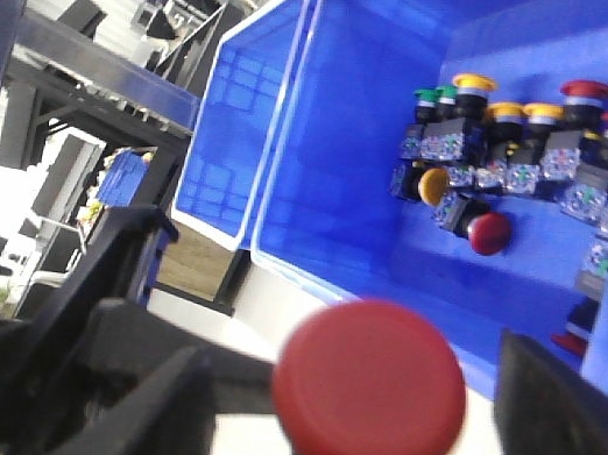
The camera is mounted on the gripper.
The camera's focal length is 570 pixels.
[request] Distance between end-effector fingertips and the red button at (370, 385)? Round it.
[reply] roughly 1 centimeter
